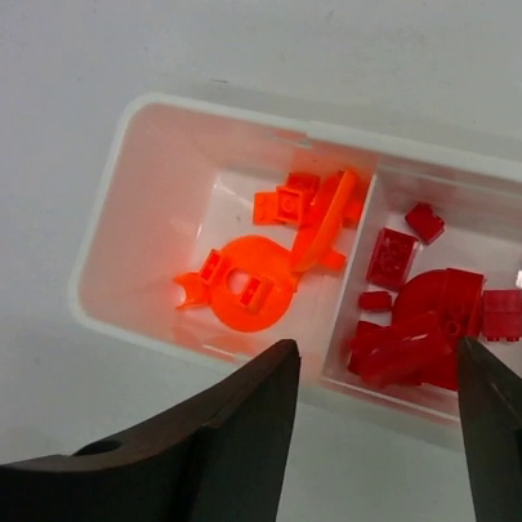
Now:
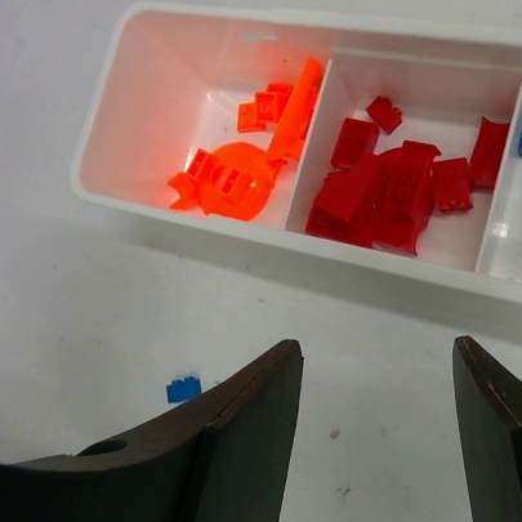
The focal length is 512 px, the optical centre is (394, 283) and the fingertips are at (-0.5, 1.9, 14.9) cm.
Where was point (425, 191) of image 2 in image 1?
[475, 323]
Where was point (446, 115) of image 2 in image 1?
[495, 228]
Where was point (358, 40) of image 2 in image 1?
[410, 164]
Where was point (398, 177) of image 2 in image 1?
[445, 309]
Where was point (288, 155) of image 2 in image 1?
[318, 266]
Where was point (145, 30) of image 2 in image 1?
[153, 122]
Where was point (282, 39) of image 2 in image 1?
[318, 148]
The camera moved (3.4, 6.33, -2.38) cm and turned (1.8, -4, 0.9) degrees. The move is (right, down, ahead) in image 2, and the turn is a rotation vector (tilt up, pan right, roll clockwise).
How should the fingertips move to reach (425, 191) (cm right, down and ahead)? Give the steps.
Match in image 1: (475, 323)
Lens distortion: small
Corrected for the turn = (475, 323) rotated by (-1.8, 4, -0.9) degrees = (513, 338)
Parallax in y = 338 - 191 = 147 px
Pixels from centre = 338 - 283 = 55 px
Depth = (focal length · move down - pixels from centre · move ahead) / parallax = (512 · 6.33 - 55 · (-2.38)) / 147 = (3240.96 - (-130.9)) / 147 = 3371.86 / 147 = 22.9 cm
Right of the camera = (x - centre x) · depth / focal length = (425 - 394) · 22.9 / 512 = 1.4 cm
Down from the camera = (y - centre y) · depth / focal length = (191 - 283) · 22.9 / 512 = -4.1 cm
Offset = (right, down, depth) - fingertips = (1.4, -4.1, 22.9) - (-0.5, 1.9, 14.9) = (1.9, -6.0, 8.0) cm
Between the fingers? no
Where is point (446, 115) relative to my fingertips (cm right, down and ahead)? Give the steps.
Match in image 1: (495, 228)
Lens distortion: small
Corrected for the turn = (495, 228) rotated by (-1.8, 4, -0.9) degrees = (532, 242)
Parallax in y = 242 - 115 = 127 px
Pixels from centre = 242 - 283 = -41 px
Depth = (focal length · move down - pixels from centre · move ahead) / parallax = (512 · 6.33 - (-41) · (-2.38)) / 127 = (3240.96 - 97.58) / 127 = 3143.38 / 127 = 24.8 cm
Right of the camera = (x - centre x) · depth / focal length = (446 - 394) · 24.8 / 512 = 2.5 cm
Down from the camera = (y - centre y) · depth / focal length = (115 - 283) · 24.8 / 512 = -8.1 cm
Offset = (right, down, depth) - fingertips = (2.5, -8.1, 24.8) - (-0.5, 1.9, 14.9) = (3.0, -10.0, 9.9) cm
Between the fingers? no
